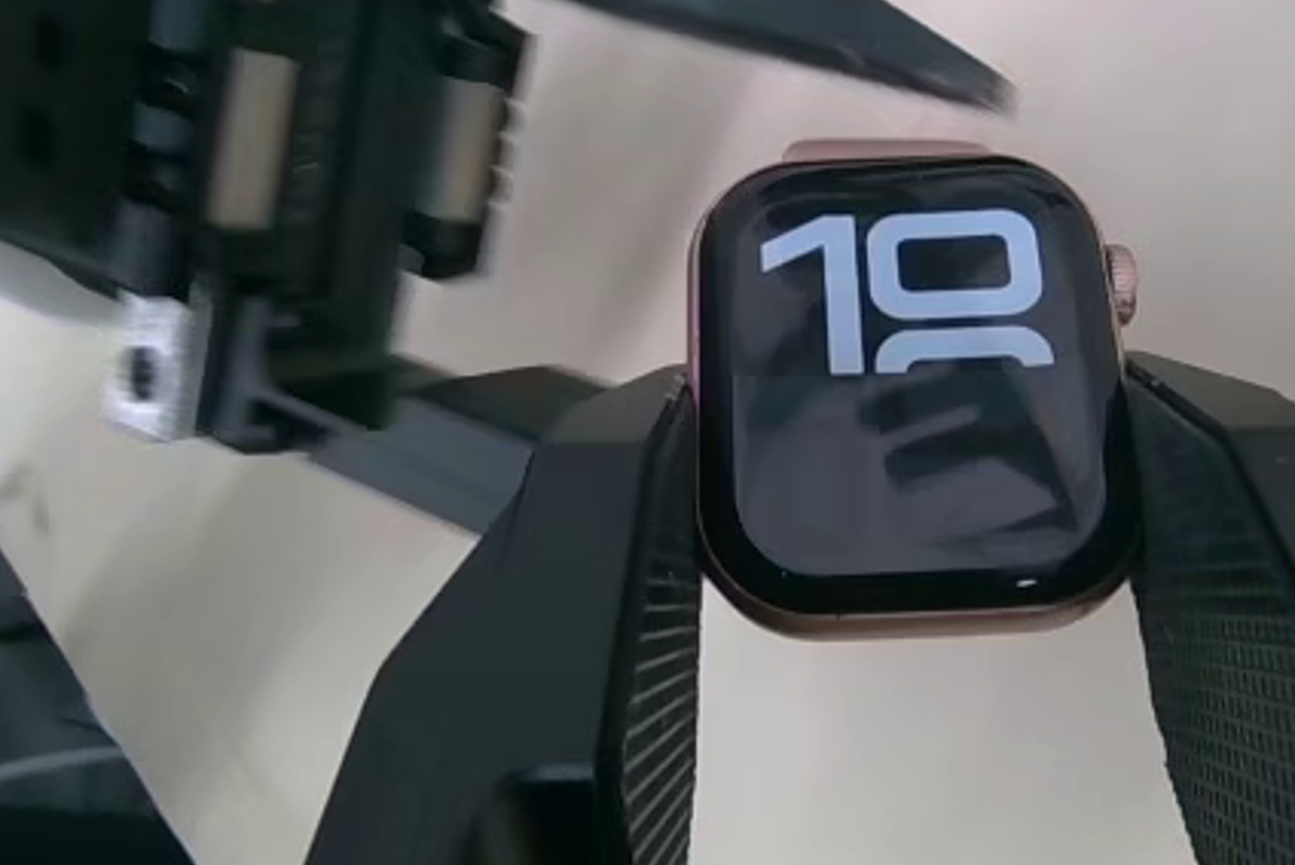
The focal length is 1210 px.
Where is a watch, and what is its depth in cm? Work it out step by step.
Position in the image: (908, 310)
Edges: (910, 146), (917, 632)
Apparent span = √((917 - 910)² + (632 - 146)²) = 486 px
Actual span ≈ 4.1 cm
Distance from the camera = focal length × actual span / apparent span = 1210 × 4.1 / 486 = 10.2 cm
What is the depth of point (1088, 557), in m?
0.09
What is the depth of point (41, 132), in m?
0.13
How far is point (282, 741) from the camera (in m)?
0.26
